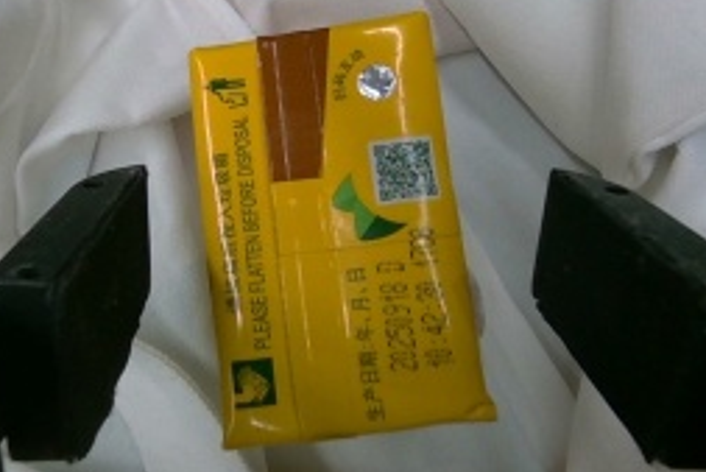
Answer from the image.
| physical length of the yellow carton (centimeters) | 6 |
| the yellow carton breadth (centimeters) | 4 |
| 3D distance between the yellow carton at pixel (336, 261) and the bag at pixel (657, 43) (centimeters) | 12 |
